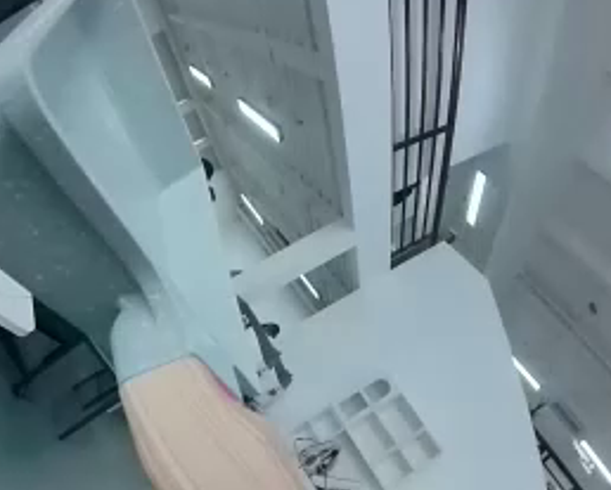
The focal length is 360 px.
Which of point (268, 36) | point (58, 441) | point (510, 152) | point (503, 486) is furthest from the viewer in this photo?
point (510, 152)

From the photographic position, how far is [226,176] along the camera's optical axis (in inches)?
258.70

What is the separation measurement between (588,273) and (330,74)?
4.763m

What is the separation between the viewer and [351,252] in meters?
3.948

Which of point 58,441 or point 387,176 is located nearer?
point 58,441

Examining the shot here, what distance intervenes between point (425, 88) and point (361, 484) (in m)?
3.561

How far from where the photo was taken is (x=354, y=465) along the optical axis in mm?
2758

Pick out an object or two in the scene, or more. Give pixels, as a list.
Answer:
- pan (58, 131)

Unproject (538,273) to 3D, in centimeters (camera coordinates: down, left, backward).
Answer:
(30.5, -398.7, -556.3)

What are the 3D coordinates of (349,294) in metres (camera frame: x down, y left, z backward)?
(0.576, -0.519, -4.193)

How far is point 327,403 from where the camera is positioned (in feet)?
10.675

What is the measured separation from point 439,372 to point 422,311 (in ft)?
2.526

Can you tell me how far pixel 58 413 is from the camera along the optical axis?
4.717ft

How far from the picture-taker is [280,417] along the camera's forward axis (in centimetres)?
320.1

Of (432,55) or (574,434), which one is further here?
(574,434)

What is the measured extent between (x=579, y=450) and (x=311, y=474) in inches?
261.12

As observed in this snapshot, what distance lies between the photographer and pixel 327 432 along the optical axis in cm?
303.3

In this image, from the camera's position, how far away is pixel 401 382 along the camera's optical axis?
130.08 inches
